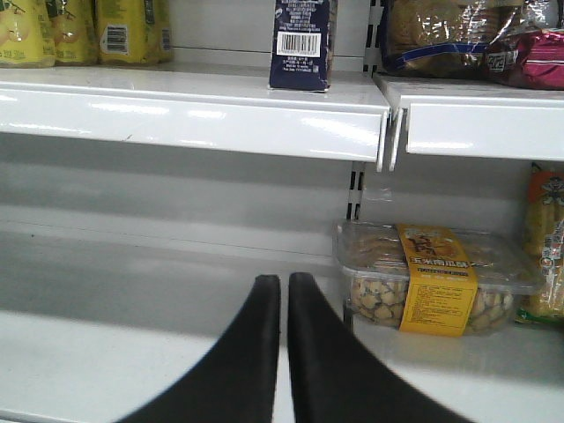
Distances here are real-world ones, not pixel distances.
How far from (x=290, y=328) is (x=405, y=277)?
41.9 cm

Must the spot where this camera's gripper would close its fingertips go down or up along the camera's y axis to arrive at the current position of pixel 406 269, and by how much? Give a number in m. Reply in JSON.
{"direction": "down", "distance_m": 0.055}

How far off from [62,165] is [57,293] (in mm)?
215

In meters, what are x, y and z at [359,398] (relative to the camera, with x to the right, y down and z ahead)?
(0.011, 0.029, 0.064)

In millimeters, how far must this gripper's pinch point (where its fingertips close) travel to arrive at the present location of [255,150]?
163

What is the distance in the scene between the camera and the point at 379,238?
58.4 cm

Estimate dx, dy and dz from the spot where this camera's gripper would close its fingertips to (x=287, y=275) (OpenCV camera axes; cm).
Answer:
(0.9, 8.9, 53.3)

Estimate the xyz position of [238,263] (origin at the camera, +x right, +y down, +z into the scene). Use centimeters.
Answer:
(-6.8, 10.6, 68.3)

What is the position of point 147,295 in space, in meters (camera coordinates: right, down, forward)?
(-0.182, 0.135, 0.595)

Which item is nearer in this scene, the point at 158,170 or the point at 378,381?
the point at 378,381

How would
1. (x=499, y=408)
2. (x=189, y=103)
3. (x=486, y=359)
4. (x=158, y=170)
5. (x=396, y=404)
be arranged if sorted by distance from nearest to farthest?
(x=396, y=404)
(x=189, y=103)
(x=499, y=408)
(x=486, y=359)
(x=158, y=170)

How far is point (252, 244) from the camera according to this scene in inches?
27.28

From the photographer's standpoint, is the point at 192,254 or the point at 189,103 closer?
the point at 189,103

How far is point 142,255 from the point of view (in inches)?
27.55

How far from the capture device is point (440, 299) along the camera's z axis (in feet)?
1.638

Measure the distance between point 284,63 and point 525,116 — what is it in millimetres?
158

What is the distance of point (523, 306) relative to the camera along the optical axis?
0.558 metres

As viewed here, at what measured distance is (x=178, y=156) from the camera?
0.664 metres

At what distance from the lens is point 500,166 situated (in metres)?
0.598

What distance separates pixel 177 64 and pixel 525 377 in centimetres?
54.0

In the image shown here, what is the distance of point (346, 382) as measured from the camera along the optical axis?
2.71 inches

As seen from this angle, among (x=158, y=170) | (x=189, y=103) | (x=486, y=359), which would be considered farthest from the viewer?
(x=158, y=170)

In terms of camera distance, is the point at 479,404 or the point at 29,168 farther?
the point at 29,168

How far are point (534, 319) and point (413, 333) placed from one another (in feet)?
0.523

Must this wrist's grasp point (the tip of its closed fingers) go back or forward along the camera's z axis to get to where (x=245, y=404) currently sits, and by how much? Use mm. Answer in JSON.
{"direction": "back", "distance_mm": 59}

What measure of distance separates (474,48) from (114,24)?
0.385 metres

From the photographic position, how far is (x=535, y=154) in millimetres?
241
